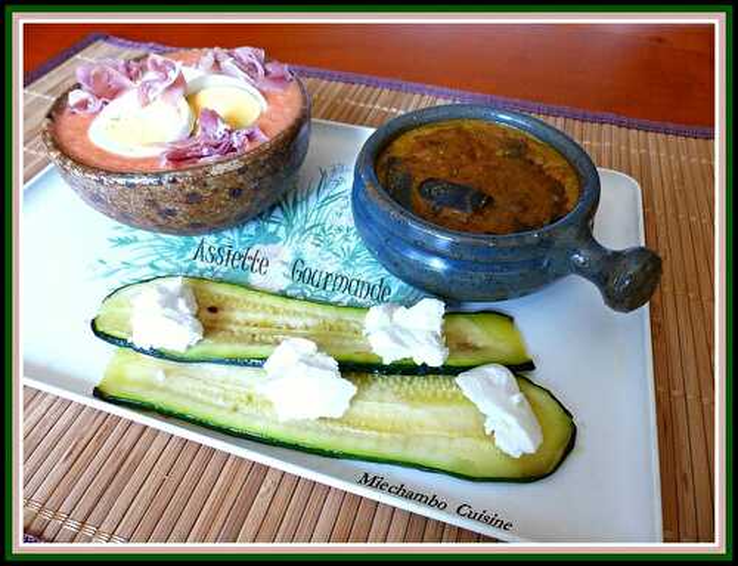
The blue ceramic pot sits 398 millimeters from the camera.
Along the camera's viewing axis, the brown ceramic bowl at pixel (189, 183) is 413 millimeters out.
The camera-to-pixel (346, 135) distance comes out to 535 millimeters.
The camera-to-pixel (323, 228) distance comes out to 479 millimeters.
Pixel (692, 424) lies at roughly 405 millimeters from the camera.
